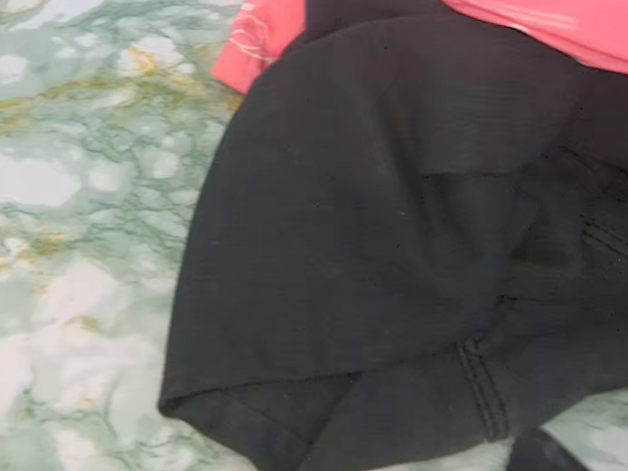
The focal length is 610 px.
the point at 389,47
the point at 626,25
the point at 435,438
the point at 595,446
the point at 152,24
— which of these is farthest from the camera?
the point at 152,24

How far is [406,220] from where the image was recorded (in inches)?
12.76

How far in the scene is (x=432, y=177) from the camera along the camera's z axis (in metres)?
0.319

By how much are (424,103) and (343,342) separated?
12.5 centimetres

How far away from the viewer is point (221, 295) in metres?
0.357

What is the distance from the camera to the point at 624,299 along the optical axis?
360mm

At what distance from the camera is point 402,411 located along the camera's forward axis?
33.5 cm

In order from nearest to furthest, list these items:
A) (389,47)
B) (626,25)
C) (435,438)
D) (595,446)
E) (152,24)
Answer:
(626,25) < (389,47) < (435,438) < (595,446) < (152,24)

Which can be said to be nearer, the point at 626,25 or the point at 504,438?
the point at 626,25

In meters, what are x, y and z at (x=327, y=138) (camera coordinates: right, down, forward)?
(0.007, -0.051, 0.335)

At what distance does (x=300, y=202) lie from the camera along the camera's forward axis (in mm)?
360

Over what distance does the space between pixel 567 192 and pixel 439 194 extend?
9.0 centimetres

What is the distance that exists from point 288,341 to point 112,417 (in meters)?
0.106

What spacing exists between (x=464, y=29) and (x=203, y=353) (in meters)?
0.205

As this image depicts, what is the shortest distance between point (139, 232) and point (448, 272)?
19.1 cm

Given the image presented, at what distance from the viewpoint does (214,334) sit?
346 mm

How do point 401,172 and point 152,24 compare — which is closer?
point 401,172

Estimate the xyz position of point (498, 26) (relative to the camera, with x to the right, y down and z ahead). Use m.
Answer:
(0.082, -0.090, 0.281)

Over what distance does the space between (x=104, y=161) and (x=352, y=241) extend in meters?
0.187

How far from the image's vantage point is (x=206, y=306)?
354 mm

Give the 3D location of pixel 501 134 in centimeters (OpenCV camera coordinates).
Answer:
(8.4, -4.6, 29.7)

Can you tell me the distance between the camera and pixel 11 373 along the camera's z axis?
34.8 cm
